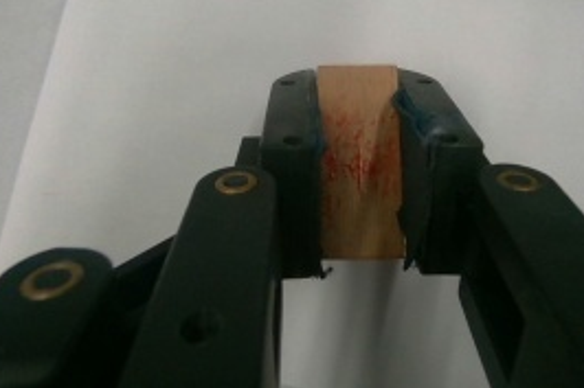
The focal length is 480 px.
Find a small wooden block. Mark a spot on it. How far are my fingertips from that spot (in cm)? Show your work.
Where the fingertips would meet: at (348, 122), depth ≈ 10.8 cm
Small wooden block: at (361, 165), depth ≈ 9.7 cm
Forward = object depth - fingertip depth = 9.7 - 10.8 = -1.1 cm
Right of the fingertips ≈ 0.2 cm
Down from the fingertips ≈ 0.9 cm
Straight-line distance = √(forward² + right² + down²) = √((-1.1)² + 0.2² + 0.9²) = 1.4 cm
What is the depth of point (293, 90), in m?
0.097
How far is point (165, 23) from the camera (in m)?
0.115
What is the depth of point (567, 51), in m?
0.112
